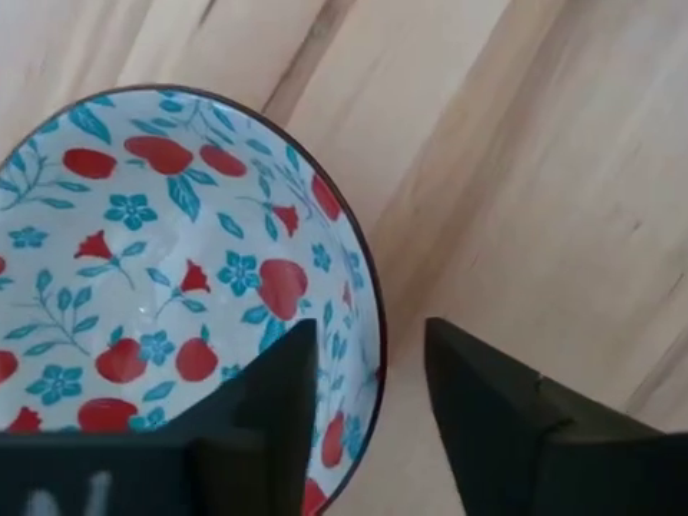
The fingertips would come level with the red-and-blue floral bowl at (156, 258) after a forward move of 0.04 metres.
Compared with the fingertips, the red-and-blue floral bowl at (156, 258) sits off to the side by 0.07 metres to the left.
